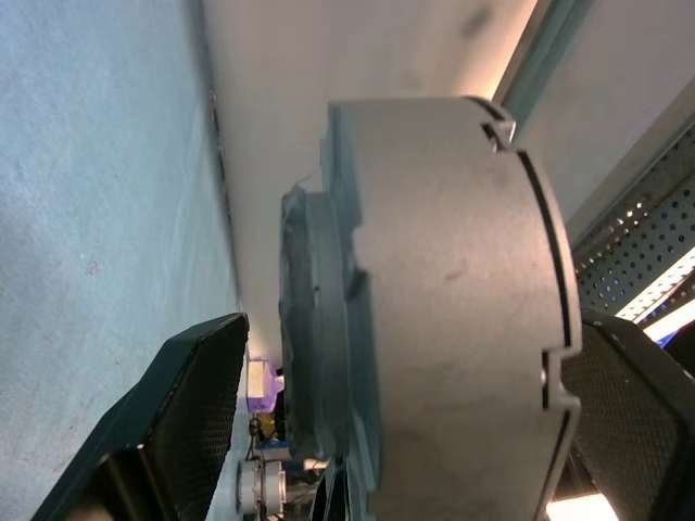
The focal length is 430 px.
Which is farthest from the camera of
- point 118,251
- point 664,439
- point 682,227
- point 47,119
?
point 682,227

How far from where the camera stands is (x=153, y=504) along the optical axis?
64mm

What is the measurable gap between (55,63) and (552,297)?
9.12 inches

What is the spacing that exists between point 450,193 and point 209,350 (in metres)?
0.053

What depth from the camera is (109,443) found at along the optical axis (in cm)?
6.1

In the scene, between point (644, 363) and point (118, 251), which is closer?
point (644, 363)

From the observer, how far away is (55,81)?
0.194 metres

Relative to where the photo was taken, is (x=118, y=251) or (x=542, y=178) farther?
(x=118, y=251)

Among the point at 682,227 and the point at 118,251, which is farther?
the point at 682,227

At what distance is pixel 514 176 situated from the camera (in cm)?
6.8

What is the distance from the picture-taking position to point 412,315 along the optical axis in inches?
2.46

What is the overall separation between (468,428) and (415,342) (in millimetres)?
15

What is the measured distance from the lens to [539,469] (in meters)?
0.066

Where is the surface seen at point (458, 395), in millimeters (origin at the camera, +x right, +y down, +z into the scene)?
(16, 19, 62)

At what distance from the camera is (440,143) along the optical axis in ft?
0.229

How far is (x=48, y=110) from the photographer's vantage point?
0.187 metres

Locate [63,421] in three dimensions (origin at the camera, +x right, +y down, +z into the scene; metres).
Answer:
(-0.133, 0.073, 0.198)

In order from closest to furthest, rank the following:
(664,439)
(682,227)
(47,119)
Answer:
1. (664,439)
2. (47,119)
3. (682,227)

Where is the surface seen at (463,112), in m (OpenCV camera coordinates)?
(0.020, -0.027, 0.074)

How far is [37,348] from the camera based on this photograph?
0.587 ft

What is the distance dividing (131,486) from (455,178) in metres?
0.067

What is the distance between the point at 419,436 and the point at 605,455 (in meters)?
0.040

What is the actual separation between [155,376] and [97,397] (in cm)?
20.2
